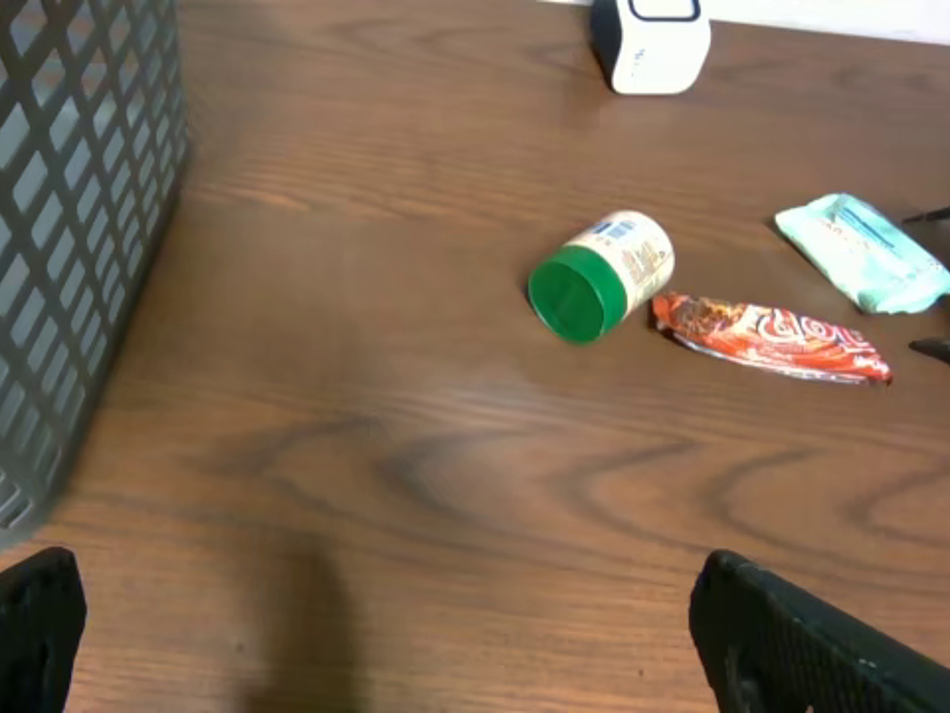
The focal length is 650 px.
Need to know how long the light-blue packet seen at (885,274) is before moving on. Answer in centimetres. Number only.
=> 11.7
